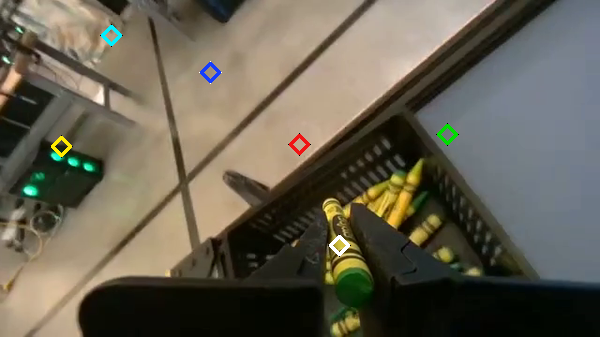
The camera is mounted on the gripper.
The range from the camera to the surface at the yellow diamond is 249 cm.
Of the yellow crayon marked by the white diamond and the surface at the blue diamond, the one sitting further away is the surface at the blue diamond.
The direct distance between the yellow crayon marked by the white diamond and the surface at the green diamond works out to 16 cm.
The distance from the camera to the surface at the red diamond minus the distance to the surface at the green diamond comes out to 125 cm.
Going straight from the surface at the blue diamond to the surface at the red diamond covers 115 cm.
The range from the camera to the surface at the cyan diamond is 384 cm.
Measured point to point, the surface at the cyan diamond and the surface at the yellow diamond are 208 cm apart.
